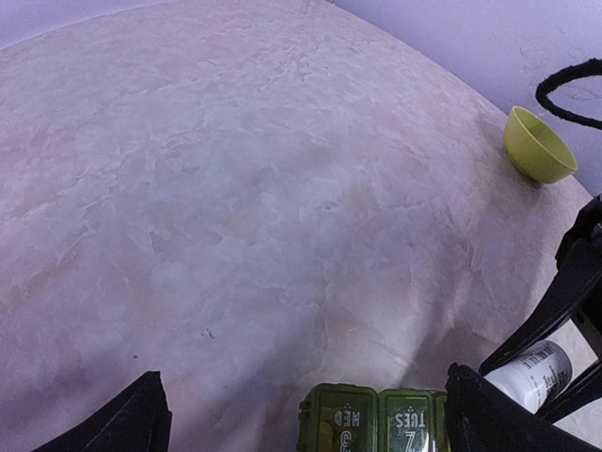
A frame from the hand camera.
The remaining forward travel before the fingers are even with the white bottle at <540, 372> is 0.8 cm.
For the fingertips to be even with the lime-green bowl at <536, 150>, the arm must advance 24.0 cm.
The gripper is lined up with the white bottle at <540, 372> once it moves 10.4 cm to the right and 1.9 cm down.
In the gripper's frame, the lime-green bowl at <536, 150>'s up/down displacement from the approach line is 3.2 cm up.
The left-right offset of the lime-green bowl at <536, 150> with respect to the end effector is 25.9 cm to the right.
